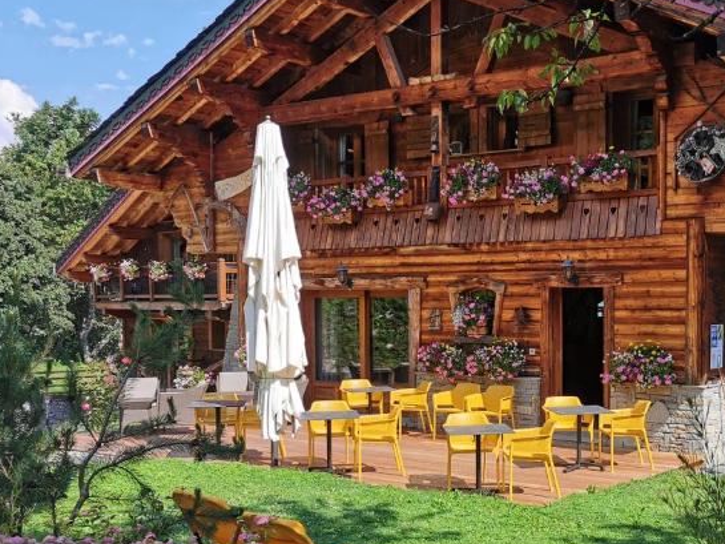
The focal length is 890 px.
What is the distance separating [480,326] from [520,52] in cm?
418

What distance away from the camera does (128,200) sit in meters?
20.4

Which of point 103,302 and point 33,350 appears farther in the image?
point 103,302

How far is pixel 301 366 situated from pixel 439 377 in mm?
3961

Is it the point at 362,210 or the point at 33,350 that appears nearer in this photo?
the point at 33,350

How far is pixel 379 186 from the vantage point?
14479 millimetres

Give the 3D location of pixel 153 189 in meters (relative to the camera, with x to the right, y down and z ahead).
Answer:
(-3.91, -1.53, 17.80)

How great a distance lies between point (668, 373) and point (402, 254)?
4.88 meters

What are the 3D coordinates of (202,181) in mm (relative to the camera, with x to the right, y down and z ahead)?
(-2866, -1626, 16999)

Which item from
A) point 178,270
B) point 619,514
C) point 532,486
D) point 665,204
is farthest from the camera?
point 665,204

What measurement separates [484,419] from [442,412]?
4.81m

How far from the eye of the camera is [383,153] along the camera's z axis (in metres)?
15.2

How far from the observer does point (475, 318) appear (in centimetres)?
1356

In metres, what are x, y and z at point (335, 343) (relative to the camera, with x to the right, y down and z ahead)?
(-0.45, 1.30, 16.08)

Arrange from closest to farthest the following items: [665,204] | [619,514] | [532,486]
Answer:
[619,514], [532,486], [665,204]

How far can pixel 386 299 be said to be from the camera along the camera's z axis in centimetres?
1532

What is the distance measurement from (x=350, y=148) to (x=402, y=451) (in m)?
6.10

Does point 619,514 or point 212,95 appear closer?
point 619,514

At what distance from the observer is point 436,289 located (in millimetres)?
14282

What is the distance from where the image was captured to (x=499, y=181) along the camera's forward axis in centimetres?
1334

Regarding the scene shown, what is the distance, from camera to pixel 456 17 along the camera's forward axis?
13748mm

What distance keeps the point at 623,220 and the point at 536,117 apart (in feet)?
7.93

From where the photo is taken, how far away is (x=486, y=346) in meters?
13.4
